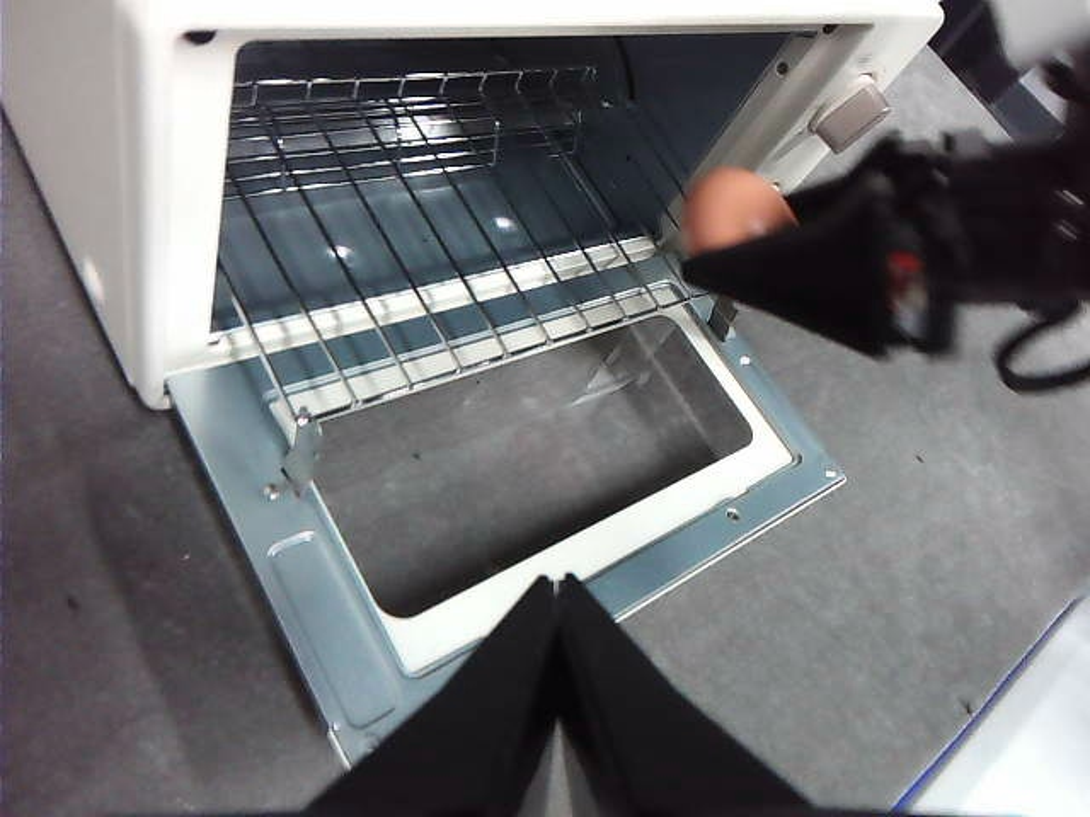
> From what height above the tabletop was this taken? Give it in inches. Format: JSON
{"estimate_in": 12.7}
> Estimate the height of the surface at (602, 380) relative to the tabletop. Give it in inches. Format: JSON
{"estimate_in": 0.0}
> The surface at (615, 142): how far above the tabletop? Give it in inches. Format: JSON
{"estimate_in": 2.0}
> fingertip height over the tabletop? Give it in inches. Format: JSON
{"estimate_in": 8.4}
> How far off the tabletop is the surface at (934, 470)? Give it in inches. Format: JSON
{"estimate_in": 0.0}
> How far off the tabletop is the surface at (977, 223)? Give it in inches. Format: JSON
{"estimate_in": 8.1}
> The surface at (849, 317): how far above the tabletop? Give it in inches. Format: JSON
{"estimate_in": 6.3}
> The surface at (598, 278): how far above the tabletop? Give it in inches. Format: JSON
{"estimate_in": 1.7}
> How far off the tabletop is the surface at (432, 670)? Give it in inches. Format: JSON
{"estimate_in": 0.7}
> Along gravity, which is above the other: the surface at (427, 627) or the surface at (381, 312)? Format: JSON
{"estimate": "surface at (381, 312)"}
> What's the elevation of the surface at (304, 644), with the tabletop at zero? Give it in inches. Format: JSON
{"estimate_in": 0.8}
